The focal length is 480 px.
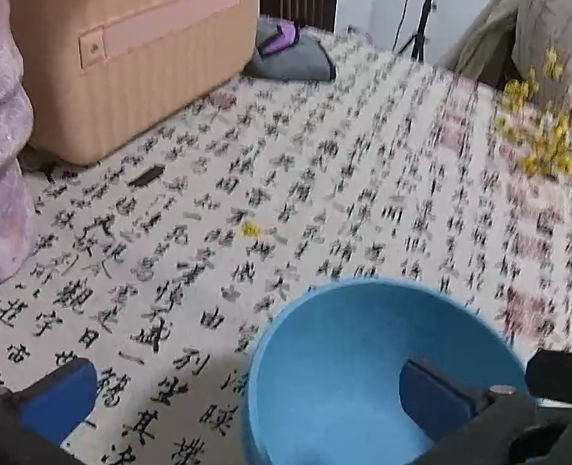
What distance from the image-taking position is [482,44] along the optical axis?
3.875 ft

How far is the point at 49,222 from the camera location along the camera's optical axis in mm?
368

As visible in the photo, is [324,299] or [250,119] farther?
[250,119]

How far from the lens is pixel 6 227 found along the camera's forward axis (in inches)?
11.86

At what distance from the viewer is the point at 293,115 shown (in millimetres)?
541

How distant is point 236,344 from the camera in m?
0.314

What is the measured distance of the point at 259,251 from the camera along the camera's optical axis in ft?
1.240

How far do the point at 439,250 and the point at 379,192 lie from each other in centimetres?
8.5

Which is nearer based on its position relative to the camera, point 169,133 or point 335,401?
point 335,401

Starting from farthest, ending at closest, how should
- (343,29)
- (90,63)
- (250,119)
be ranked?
1. (343,29)
2. (250,119)
3. (90,63)

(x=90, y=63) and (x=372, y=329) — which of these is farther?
(x=90, y=63)

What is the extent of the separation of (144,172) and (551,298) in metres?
0.396

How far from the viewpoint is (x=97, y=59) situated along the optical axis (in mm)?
349

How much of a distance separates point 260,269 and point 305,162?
15.4 cm

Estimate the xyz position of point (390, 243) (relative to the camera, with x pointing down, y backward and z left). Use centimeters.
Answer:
(1.0, -40.7, -9.1)

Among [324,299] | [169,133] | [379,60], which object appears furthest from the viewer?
[379,60]

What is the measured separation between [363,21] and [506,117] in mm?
1265

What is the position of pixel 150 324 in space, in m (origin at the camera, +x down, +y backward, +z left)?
(0.063, -0.314, 0.092)

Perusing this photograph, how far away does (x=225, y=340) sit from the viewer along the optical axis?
31.4 cm

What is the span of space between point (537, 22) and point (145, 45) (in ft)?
3.257

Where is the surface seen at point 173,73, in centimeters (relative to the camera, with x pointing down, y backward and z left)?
(-16.1, -45.2, 11.1)

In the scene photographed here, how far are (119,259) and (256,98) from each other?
293 mm

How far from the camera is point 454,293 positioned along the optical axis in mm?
374
